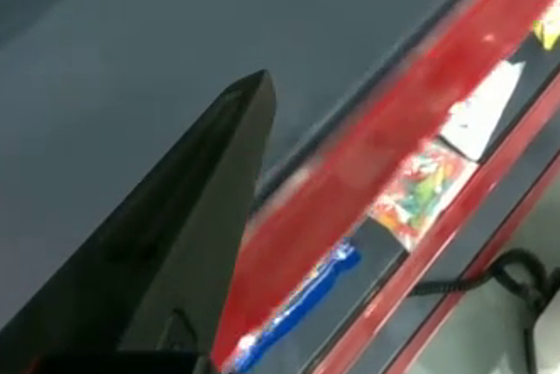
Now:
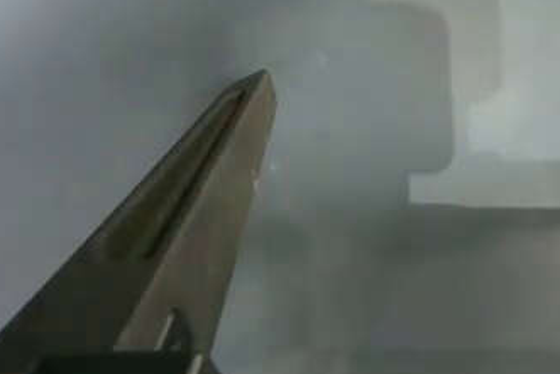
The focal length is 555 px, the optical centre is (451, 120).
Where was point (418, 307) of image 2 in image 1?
out of view
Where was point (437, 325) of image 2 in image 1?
out of view
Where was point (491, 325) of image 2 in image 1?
out of view
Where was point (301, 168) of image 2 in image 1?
out of view
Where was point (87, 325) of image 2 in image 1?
on the gripper
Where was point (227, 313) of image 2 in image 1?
out of view
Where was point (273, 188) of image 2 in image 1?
out of view
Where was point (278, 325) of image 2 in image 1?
out of view
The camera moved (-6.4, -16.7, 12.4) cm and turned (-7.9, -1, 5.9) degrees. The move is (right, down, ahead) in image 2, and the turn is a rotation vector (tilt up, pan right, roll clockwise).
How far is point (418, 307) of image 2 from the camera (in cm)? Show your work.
Same point in image 1: out of view, so can't triangulate
Estimated depth: about 12.6 cm
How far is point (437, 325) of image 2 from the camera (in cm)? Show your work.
Same point in image 1: out of view, so can't triangulate
Estimated depth: about 12.5 cm
